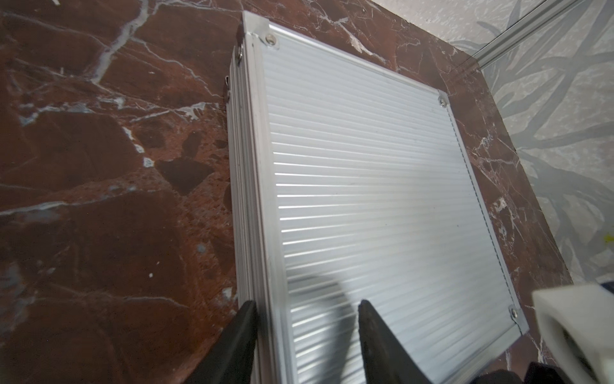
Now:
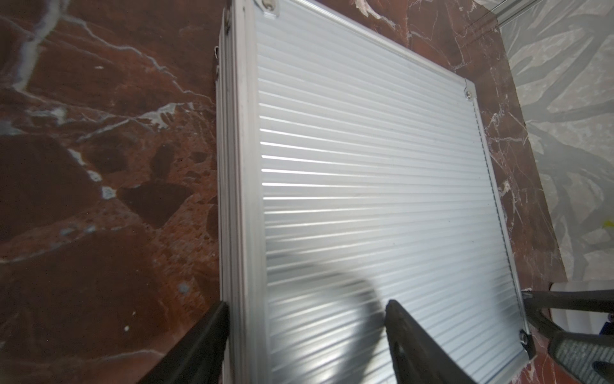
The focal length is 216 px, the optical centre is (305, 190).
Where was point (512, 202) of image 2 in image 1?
[510, 218]
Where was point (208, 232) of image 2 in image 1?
[225, 205]
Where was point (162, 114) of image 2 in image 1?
[194, 109]
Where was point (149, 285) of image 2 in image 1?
[172, 241]
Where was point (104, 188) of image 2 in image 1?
[145, 159]
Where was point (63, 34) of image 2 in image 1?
[129, 49]
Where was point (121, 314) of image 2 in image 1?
[148, 261]
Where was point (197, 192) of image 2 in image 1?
[217, 171]
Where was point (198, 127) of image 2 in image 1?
[221, 121]
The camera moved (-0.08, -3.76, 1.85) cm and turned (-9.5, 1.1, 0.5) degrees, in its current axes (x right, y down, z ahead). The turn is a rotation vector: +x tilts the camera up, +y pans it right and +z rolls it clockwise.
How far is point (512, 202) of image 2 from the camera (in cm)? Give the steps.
Same point in image 1: (510, 218)
Lens distortion: small
Corrected for the turn = (510, 218) rotated by (9.5, -1.1, -0.5) degrees = (501, 180)
Shift in y = 180 - 202 = -22 px
Pixels from centre = 180 - 190 = -10 px
Depth = (focal length × move down - pixels from centre × move ahead) / shift = (216 × (-3.76) - (-10) × 1.85) / (-22) = (-812.16 - (-18.5)) / (-22) = -793.66 / (-22) = 36.1 cm
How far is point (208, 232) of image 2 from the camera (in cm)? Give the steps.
Same point in image 1: (225, 205)
Lens distortion: small
Corrected for the turn = (225, 205) rotated by (9.5, -1.1, -0.5) degrees = (220, 170)
Shift in y = 170 - 232 = -62 px
Pixels from centre = 170 - 190 = -20 px
Depth = (focal length × move down - pixels from centre × move ahead) / shift = (216 × (-3.76) - (-20) × 1.85) / (-62) = (-812.16 - (-37)) / (-62) = -775.16 / (-62) = 12.5 cm
